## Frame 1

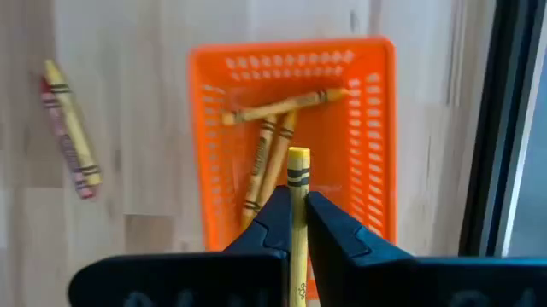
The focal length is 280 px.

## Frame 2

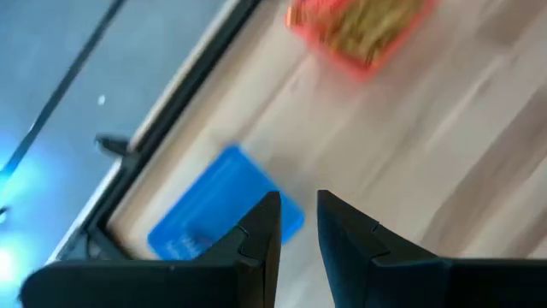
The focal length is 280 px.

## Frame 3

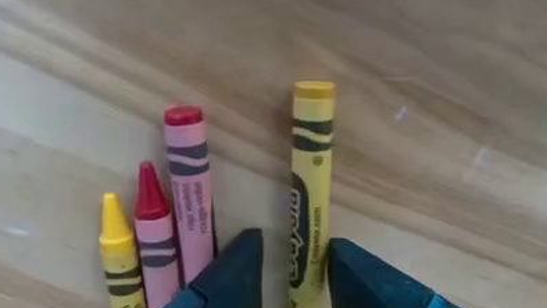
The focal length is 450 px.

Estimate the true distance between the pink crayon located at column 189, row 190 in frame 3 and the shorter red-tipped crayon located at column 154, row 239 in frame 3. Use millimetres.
14 millimeters.

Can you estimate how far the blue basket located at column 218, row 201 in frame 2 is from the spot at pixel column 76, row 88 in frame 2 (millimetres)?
1686 millimeters.

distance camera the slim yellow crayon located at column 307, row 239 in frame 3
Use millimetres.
103 millimeters.

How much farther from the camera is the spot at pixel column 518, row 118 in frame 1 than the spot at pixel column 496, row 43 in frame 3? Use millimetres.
110 millimeters.

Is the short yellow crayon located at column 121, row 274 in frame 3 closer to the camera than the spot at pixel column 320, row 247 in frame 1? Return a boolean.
False

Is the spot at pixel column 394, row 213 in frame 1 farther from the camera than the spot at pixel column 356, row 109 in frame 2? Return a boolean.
False

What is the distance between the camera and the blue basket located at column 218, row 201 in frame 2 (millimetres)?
349 millimeters.

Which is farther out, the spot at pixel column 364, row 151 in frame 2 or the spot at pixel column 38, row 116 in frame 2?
The spot at pixel column 38, row 116 in frame 2.

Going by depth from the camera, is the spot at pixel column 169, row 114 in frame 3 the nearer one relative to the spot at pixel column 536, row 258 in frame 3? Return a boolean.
True

